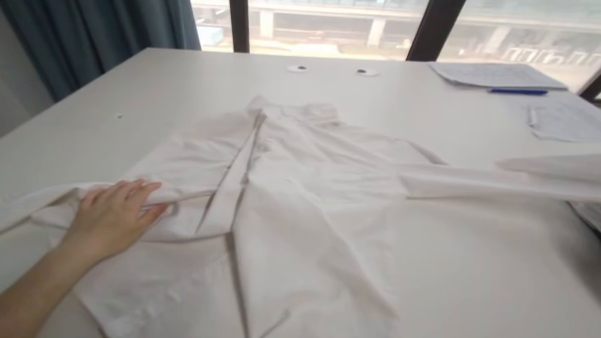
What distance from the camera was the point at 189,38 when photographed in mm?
1186

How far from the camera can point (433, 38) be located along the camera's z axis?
130.8 centimetres

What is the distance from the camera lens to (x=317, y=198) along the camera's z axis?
1.362 ft

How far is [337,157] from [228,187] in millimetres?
198

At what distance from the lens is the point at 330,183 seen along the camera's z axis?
1.480 ft

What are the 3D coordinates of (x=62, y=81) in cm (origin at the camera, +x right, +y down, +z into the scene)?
(-98.6, -47.9, 121.3)

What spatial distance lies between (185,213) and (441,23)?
54.72 inches

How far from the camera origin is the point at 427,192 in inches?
18.08

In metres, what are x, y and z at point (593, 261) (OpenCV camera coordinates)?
(0.346, 0.146, 0.398)

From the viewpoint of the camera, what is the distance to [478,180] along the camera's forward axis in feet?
1.574

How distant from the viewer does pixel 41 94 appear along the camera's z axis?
1199 millimetres

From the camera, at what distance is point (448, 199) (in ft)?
1.488

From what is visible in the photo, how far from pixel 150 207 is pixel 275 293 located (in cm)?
21.4

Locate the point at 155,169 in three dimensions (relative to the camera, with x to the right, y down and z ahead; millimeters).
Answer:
(-226, 2, 465)

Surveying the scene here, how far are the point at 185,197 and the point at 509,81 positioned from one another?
36.78 inches

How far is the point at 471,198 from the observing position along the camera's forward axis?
18.02 inches
